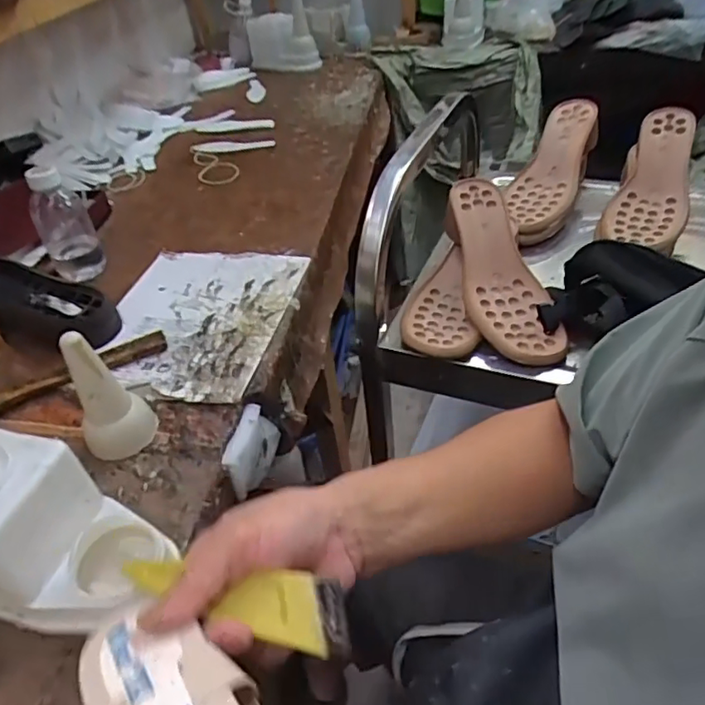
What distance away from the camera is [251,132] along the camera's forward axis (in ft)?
4.077

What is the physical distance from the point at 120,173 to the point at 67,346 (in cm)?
74.9

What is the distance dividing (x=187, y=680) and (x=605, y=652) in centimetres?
22.8

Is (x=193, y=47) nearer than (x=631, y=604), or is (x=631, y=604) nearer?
(x=631, y=604)

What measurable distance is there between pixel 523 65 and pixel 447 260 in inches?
45.46

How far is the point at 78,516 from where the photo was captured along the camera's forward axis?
47.4 centimetres

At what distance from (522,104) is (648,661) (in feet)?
4.703

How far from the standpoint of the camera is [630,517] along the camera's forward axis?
0.322 meters

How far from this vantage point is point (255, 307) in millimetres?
751

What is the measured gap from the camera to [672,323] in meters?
0.341

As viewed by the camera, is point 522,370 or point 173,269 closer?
point 522,370

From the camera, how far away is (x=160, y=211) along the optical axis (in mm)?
970

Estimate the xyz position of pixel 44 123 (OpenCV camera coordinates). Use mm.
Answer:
(-618, -459, 1159)

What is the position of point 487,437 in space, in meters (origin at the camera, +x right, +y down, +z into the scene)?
(0.098, 0.062, 0.419)

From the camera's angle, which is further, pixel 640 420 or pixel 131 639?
pixel 640 420

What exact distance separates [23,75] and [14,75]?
2.5cm

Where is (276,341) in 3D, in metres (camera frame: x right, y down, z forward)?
(-0.091, -0.013, 0.694)

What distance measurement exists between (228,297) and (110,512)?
35.3cm

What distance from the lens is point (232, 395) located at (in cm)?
62.2

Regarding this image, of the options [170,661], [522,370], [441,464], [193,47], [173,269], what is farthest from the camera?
[193,47]

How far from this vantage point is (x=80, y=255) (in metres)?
0.861

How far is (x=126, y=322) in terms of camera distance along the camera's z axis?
76.5cm

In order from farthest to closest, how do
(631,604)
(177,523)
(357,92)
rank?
(357,92) → (177,523) → (631,604)
